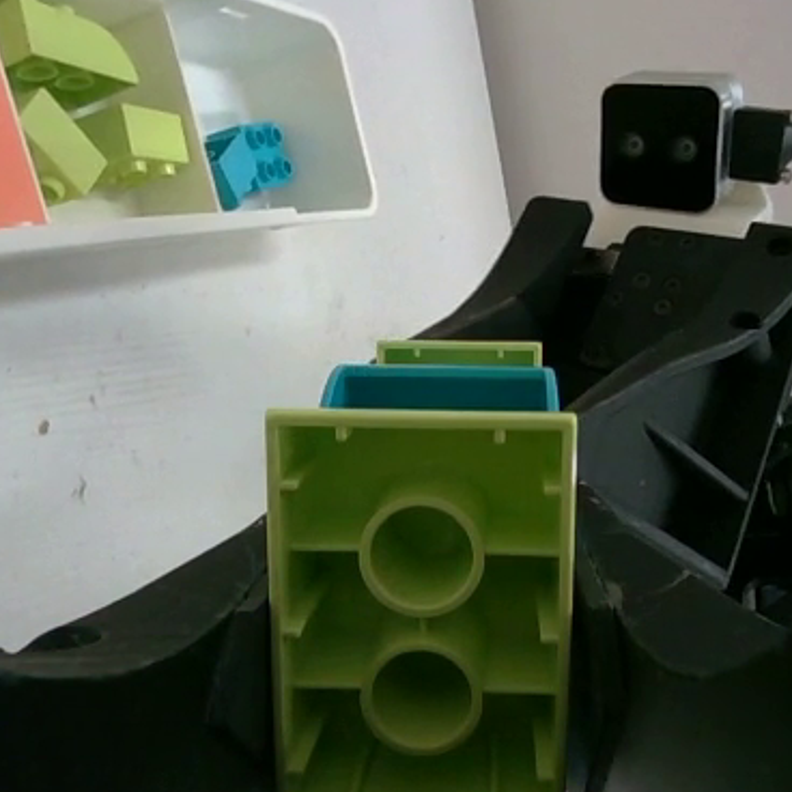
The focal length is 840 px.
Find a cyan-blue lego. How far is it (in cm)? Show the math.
Position in the image: (478, 388)
Opposite edges: (326, 386), (556, 389)
Size in pixels = √((556 − 326)² + (389 − 386)²) = 230 px
Physical size ≈ 3.1 cm
Distance = focal length × physical size / size in pixels = 840 × 3.1 / 230 = 11.3 cm
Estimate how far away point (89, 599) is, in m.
0.302
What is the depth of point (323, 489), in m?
0.096
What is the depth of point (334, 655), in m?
0.095
